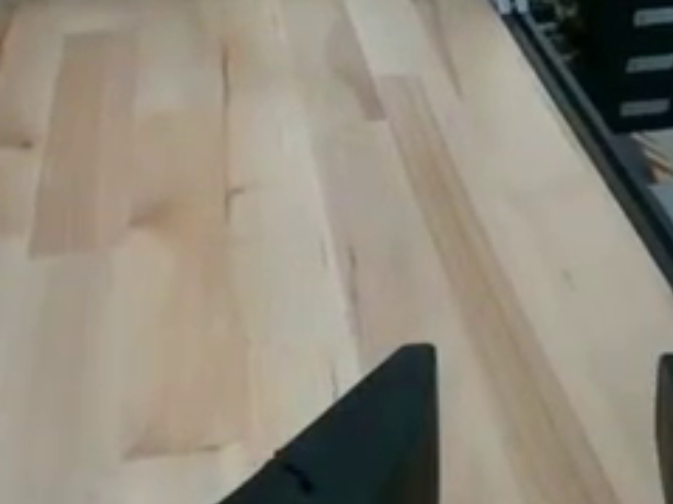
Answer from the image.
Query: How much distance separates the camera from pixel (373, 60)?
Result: 0.572 metres
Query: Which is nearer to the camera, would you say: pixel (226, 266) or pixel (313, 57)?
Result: pixel (226, 266)
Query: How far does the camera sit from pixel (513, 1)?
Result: 0.593 metres
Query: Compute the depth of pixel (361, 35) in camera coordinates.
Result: 0.595 metres
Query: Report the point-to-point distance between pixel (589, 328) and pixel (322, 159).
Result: 0.177 metres
